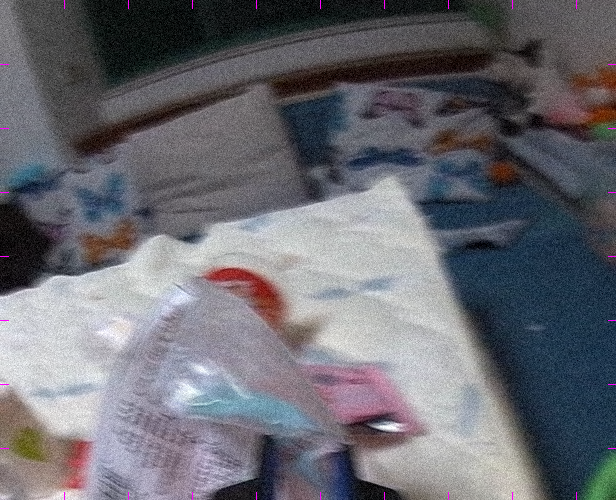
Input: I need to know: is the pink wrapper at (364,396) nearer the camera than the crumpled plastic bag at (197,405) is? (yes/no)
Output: no
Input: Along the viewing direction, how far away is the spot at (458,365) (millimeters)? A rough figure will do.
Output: 319mm, roughly.
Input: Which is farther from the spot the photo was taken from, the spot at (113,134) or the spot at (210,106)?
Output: That would be the spot at (113,134).
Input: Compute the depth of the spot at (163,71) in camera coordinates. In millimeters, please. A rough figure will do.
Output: Roughly 2231mm.
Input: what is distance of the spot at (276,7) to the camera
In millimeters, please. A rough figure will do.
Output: 2210mm.
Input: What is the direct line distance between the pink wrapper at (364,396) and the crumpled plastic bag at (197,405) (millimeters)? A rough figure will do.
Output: ~181mm
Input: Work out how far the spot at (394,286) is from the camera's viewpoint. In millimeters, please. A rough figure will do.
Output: About 431mm.
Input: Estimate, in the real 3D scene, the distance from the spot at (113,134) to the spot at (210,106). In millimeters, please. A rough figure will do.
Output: Approximately 672mm.
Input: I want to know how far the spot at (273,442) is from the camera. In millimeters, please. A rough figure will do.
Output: That's 105mm.
